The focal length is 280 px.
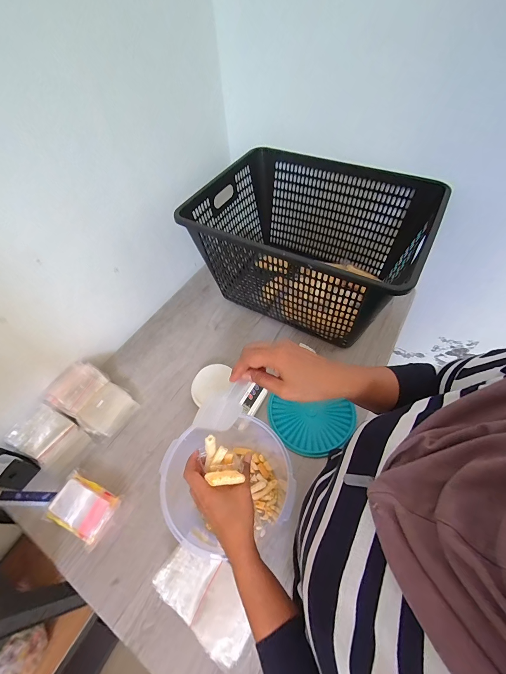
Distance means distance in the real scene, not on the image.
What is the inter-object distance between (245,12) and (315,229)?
52.6 centimetres

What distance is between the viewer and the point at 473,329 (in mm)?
971

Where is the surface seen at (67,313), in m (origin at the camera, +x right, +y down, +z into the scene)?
(-0.437, -0.056, 0.659)

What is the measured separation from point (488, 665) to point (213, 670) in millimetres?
525

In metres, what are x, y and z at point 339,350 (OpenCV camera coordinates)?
(0.244, 0.038, 0.795)

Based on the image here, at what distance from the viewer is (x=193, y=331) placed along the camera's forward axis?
0.857 meters

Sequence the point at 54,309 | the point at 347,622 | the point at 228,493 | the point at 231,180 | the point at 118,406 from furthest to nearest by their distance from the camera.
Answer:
the point at 231,180 > the point at 118,406 > the point at 54,309 > the point at 228,493 > the point at 347,622

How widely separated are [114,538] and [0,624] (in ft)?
0.581

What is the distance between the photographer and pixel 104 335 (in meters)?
0.766

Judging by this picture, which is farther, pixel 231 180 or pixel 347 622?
pixel 231 180

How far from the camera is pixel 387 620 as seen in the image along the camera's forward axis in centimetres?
18.3

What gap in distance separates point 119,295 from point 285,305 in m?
0.453

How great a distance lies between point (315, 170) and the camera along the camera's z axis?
0.810m

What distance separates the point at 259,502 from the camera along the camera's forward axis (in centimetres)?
58.1

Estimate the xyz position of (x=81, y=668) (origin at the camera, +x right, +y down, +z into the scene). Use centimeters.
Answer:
(-58.5, 113.6, 95.9)

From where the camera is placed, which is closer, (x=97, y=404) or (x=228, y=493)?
(x=228, y=493)

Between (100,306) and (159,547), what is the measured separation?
1.857ft

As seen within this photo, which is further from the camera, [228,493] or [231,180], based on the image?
[231,180]

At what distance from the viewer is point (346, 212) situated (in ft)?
2.804

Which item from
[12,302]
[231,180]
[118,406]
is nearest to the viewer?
[12,302]

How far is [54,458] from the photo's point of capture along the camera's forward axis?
631 mm

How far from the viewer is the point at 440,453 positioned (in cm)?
22.3

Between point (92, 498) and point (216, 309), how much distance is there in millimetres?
570
